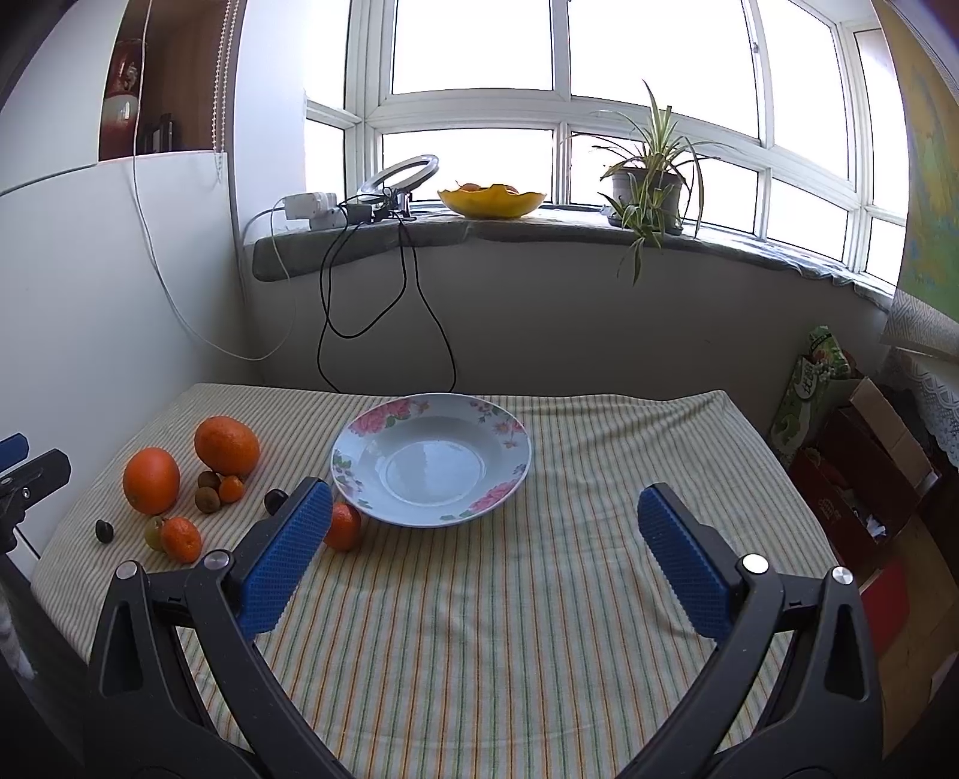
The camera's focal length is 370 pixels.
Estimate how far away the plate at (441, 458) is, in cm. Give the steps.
Physical size ~ 17.4 cm
Opposite edges: (330, 466), (530, 454)
Apparent size = sqrt((530 - 330)**2 + (466 - 454)**2) = 200 px
Depth = focal length * physical size / apparent size = 370 * 17.4 / 200 = 32.2 cm
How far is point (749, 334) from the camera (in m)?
0.59
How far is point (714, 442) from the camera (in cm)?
34.9
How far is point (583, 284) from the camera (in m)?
0.58
